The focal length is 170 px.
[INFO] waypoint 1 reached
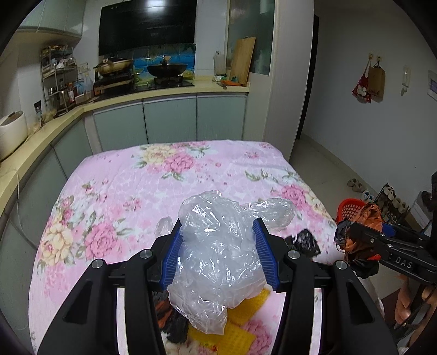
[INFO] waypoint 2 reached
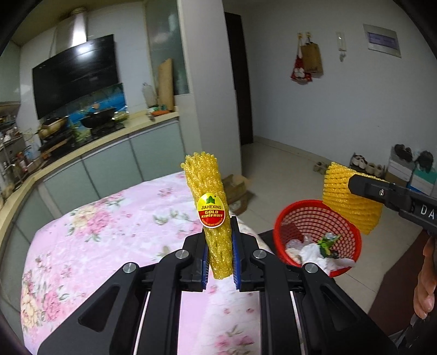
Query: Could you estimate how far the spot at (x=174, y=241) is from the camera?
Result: The image puts the spot at (x=174, y=241) at a depth of 11.8 inches.
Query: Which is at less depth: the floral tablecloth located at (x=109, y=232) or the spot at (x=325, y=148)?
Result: Of the spot at (x=325, y=148) and the floral tablecloth located at (x=109, y=232), the one nearer the lens is the floral tablecloth located at (x=109, y=232).
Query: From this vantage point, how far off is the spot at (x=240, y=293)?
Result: From the viewpoint of this photo, the spot at (x=240, y=293) is 7.9 inches away.
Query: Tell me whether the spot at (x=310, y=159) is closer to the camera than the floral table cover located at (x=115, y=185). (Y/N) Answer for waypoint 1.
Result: N
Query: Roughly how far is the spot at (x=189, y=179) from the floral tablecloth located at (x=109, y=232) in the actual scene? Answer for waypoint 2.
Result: The real-world distance between the spot at (x=189, y=179) and the floral tablecloth located at (x=109, y=232) is approximately 13.8 inches.
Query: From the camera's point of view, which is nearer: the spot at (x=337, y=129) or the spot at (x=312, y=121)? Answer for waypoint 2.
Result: Of the spot at (x=337, y=129) and the spot at (x=312, y=121), the shallower in depth is the spot at (x=337, y=129).
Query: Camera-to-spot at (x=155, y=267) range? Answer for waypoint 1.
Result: From the lens, the spot at (x=155, y=267) is about 2.6 inches away.
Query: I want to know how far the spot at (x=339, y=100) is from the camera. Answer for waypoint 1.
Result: The distance from the camera to the spot at (x=339, y=100) is 59.7 inches.
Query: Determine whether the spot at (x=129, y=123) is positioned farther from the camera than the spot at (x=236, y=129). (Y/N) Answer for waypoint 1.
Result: N
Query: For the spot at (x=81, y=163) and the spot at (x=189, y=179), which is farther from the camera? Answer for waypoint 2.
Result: Between the spot at (x=81, y=163) and the spot at (x=189, y=179), the object deeper in the scene is the spot at (x=81, y=163).
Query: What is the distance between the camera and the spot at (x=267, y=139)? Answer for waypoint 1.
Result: The range from the camera to the spot at (x=267, y=139) is 43.3 inches.
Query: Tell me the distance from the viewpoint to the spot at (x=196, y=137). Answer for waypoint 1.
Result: The camera's distance to the spot at (x=196, y=137) comes out to 47.6 inches.
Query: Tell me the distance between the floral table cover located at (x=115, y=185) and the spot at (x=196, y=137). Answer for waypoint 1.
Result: The Euclidean distance from the floral table cover located at (x=115, y=185) to the spot at (x=196, y=137) measures 36.7 inches.
